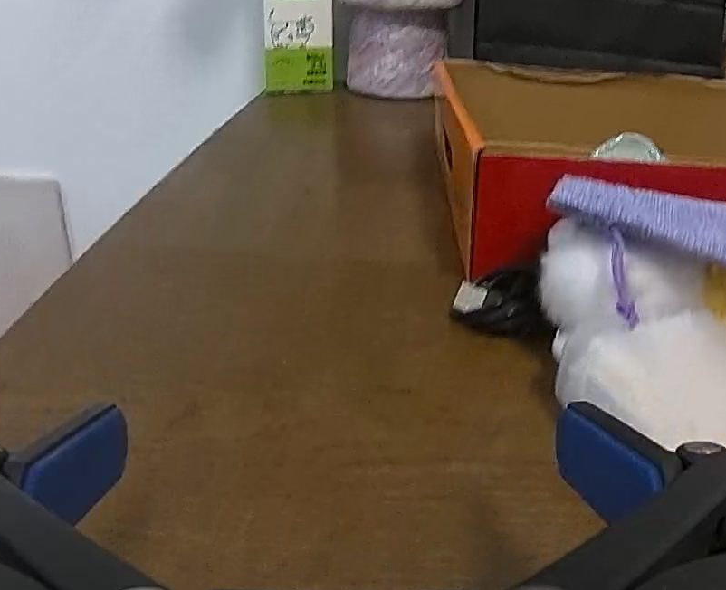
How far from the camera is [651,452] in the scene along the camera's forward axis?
4.26 inches

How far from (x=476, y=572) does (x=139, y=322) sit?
197 millimetres

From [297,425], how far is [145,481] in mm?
61

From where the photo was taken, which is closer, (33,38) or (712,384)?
(712,384)

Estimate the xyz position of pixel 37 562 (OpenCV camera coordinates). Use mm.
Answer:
(-37, 31, 66)

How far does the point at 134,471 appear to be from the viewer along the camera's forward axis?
0.23m

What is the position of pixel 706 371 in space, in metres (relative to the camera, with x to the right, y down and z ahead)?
(0.116, 0.027, 0.207)

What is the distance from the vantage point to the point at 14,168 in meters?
0.92

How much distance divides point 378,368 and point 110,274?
165mm

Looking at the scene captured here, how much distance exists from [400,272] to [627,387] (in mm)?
165

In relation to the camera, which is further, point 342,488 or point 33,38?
point 33,38

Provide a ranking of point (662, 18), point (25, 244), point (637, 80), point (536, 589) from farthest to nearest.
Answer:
point (25, 244)
point (662, 18)
point (637, 80)
point (536, 589)

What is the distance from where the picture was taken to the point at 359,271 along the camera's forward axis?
0.35m

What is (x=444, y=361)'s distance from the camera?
0.935 ft

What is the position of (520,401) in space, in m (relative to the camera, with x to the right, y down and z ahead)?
(0.062, 0.043, 0.262)

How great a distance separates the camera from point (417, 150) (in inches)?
20.95

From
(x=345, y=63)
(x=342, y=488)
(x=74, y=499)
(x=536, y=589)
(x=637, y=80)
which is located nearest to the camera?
(x=536, y=589)

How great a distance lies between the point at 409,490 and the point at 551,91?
0.38 m

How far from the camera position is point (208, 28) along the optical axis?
30.65 inches

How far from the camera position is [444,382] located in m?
0.27

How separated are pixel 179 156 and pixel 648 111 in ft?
1.99

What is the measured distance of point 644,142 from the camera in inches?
13.47

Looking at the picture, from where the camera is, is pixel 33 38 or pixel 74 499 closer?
pixel 74 499
